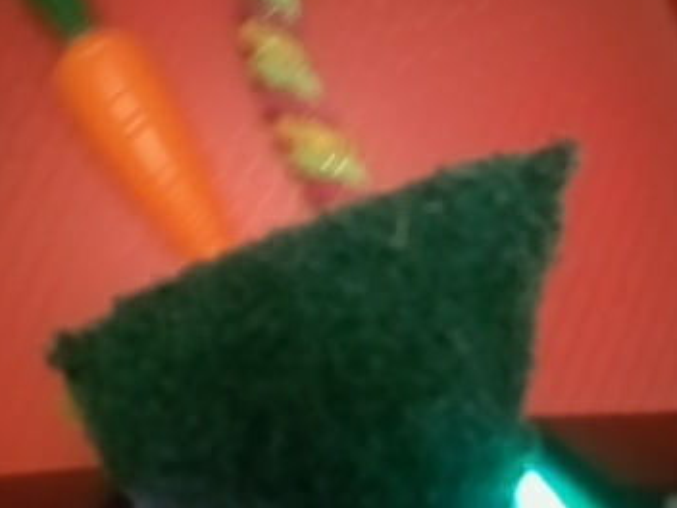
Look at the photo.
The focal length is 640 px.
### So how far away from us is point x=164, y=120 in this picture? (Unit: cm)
~19 cm

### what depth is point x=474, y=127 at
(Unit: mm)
~218 mm

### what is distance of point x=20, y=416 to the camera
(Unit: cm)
~20 cm

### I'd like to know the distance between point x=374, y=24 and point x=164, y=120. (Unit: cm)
~8 cm

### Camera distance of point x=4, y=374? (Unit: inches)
~8 in

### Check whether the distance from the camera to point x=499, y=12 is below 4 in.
No

